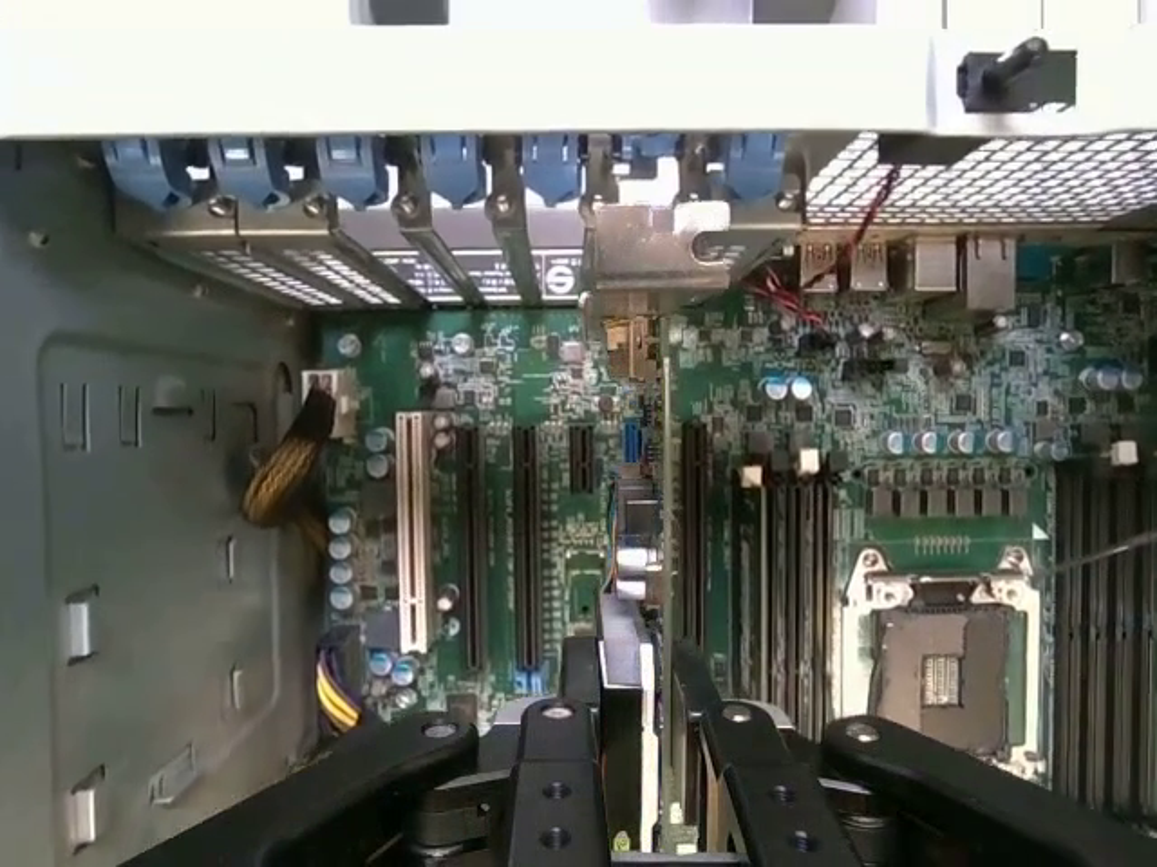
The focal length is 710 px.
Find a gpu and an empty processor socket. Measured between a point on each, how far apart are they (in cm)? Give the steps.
Gpu: pixel (628, 596), depth ≈ 14.9 cm
Empty processor socket: pixel (942, 660), depth ≈ 26.7 cm
Offset in the image plane ≈ 13.7 cm
Depth offset = 26.7 - 14.9 = 11.8 cm
Straight-line distance = sqrt(offset in the image plane^2 + depth offset^2) = sqrt(13.7^2 + 11.8^2) = 18.1 cm
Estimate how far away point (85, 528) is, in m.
0.14
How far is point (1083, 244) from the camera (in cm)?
24.8
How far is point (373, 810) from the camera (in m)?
0.09
